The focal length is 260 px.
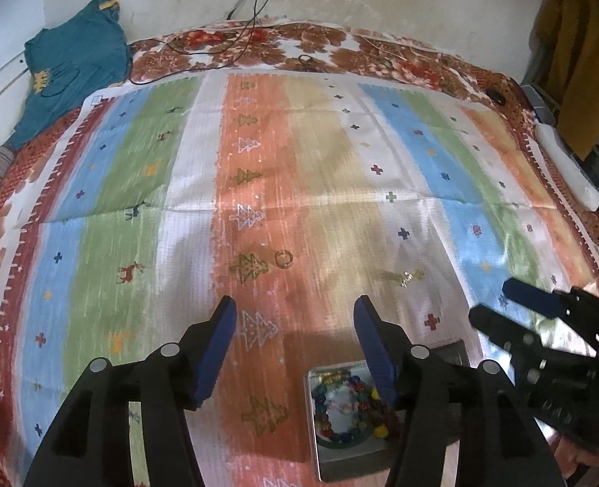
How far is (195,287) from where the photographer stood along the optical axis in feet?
0.80

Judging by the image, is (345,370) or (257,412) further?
(345,370)

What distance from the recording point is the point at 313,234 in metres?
0.30

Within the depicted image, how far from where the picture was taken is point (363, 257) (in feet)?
0.95

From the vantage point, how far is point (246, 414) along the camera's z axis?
18.3 centimetres

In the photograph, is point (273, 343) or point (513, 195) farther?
point (513, 195)

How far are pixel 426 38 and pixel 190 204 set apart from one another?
1.04 metres

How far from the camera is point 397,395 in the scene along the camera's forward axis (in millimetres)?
65

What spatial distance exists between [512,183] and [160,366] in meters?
0.67

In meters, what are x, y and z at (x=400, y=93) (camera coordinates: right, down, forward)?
(0.265, -0.388, 0.552)

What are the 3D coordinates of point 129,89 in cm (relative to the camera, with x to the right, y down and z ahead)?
(-42.8, -38.7, 45.7)

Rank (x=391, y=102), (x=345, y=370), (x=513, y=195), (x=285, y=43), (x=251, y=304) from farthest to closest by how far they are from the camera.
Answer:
(x=285, y=43)
(x=391, y=102)
(x=513, y=195)
(x=251, y=304)
(x=345, y=370)

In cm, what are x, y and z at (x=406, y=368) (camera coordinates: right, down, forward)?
(3.5, 4.1, 7.2)

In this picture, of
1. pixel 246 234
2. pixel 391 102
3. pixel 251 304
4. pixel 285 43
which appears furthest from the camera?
pixel 285 43

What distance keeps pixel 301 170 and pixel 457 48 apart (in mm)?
1005

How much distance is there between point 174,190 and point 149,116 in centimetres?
23.3

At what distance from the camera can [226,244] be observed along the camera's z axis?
27.7 cm

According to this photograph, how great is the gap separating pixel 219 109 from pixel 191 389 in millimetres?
459

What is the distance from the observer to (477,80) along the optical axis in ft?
2.22

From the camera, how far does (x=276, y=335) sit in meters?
0.23

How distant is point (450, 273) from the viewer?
0.28 m

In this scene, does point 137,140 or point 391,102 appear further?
point 391,102

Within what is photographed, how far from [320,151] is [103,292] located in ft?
1.15
